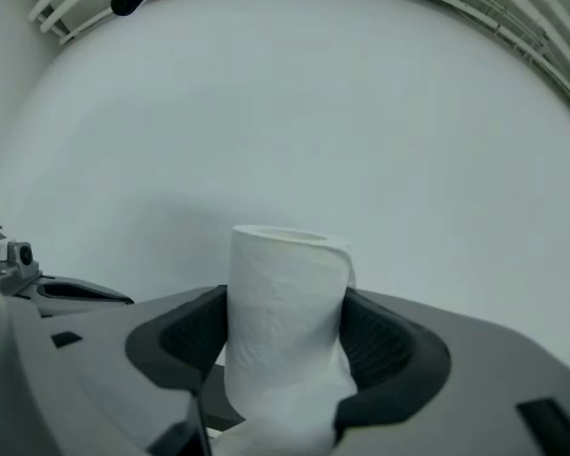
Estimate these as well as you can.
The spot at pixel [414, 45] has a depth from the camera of 30 cm.
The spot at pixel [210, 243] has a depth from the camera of 24 cm.
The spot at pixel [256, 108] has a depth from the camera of 28 cm.
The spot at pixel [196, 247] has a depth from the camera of 24 cm.
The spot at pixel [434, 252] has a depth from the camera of 23 cm.
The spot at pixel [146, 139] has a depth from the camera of 28 cm.
